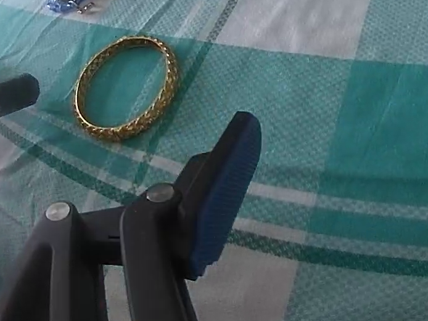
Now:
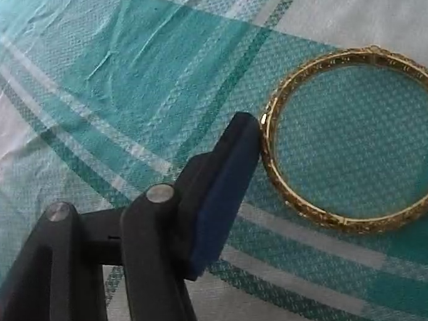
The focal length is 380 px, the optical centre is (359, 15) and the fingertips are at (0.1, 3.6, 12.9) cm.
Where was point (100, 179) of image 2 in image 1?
[87, 175]
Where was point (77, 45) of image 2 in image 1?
[50, 73]
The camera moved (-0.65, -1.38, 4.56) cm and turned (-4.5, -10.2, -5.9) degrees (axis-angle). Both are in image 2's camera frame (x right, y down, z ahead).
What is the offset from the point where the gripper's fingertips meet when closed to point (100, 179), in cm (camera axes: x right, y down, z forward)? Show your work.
Match in image 1: (87, 175)
Lens distortion: large, but it mostly cancels out here
Corrected for the turn = (87, 175) rotated by (4.5, 10.2, 5.9) degrees = (172, 105)
Shift in y = 105 − 179 = -74 px
Pixels from centre = 105 − 15 = 90 px
Depth = (focal length × move down − pixels from centre × move ahead) ÷ shift = (380 × (-1.38) − 90 × 4.56) ÷ (-74) = (-524.4 − 410.4) ÷ (-74) = -934.8 ÷ (-74) = 12.6 cm
Right of the camera ≈ -11.3 cm
Down from the camera ≈ 7.2 cm
Offset = (right, down, depth) − fingertips = (-11.3, 7.2, 12.6) − (0.1, 3.6, 12.9) = (-11.4, 3.6, -0.3) cm
Between the fingers? no
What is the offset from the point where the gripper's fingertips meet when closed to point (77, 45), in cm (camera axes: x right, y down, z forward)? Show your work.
Match in image 1: (50, 73)
Lens distortion: too large to triangulate
Depth ≈ 16.8 cm
Right of the camera ≈ -15.7 cm
Down from the camera ≈ 1.6 cm
Offset = (right, down, depth) − fingertips = (-15.7, 1.6, 16.8) − (0.1, 3.6, 12.9) = (-15.8, -2.0, 3.9) cm
Between the fingers? no
